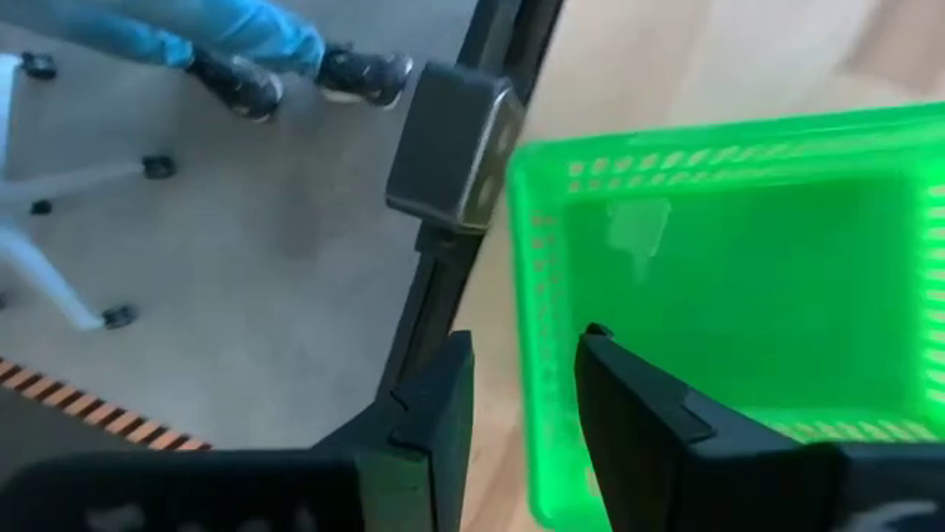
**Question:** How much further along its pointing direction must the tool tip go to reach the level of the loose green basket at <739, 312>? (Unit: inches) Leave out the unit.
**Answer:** 2.6

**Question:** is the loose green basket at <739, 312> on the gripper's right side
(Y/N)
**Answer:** Y

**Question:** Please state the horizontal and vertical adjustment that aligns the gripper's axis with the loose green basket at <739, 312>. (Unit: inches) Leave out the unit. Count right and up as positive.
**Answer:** (3.4, -0.9)

